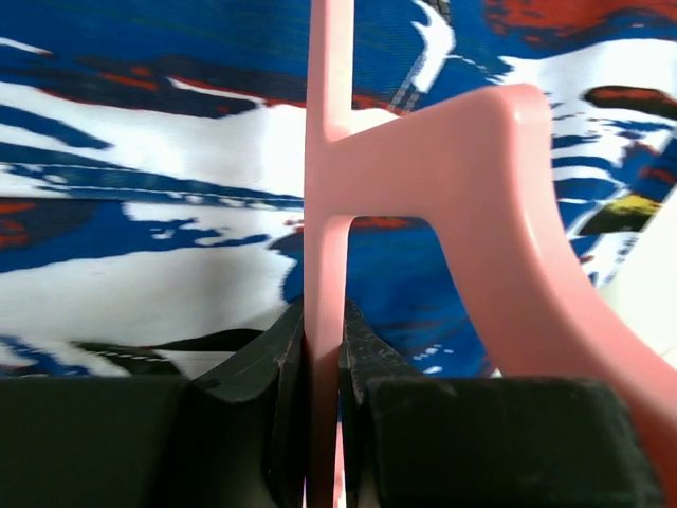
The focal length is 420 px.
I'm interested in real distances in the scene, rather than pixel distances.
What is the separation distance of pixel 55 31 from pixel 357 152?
0.104 m

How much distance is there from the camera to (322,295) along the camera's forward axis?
0.098 meters

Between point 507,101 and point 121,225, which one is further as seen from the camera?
point 121,225

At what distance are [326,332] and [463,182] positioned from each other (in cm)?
5.1

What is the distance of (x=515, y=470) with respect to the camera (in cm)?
2.9

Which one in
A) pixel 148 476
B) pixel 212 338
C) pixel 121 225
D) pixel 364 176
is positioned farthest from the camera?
pixel 212 338

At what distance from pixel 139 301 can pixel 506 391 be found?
0.151 m

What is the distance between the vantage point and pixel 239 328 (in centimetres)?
17.4

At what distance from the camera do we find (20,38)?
0.116m

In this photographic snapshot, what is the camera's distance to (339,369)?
0.081 meters

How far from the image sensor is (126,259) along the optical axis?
149mm

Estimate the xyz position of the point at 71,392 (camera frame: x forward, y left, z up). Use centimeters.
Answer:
(3.3, 2.2, -1.1)

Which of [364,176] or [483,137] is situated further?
[364,176]

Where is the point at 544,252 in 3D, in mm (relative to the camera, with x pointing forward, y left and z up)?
(58, -28, 1)

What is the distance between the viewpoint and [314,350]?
0.101m

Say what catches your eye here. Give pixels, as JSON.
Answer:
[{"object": "trousers", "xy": [138, 211]}]

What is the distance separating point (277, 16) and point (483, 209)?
0.418 feet

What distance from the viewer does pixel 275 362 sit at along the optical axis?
0.085 meters
